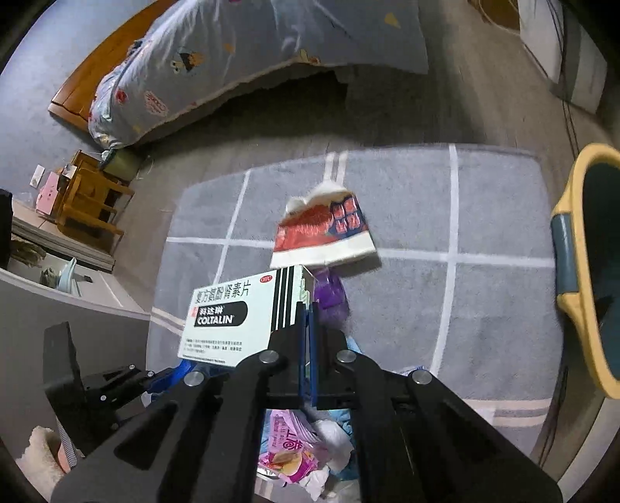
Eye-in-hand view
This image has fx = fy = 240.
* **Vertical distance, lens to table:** 19.8 cm
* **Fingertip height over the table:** 7.6 cm
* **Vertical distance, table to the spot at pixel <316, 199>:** 2.9 cm
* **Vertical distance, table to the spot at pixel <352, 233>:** 1.6 cm
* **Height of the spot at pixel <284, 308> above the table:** 6.8 cm
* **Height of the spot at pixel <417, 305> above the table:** 0.0 cm
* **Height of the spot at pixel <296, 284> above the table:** 6.5 cm
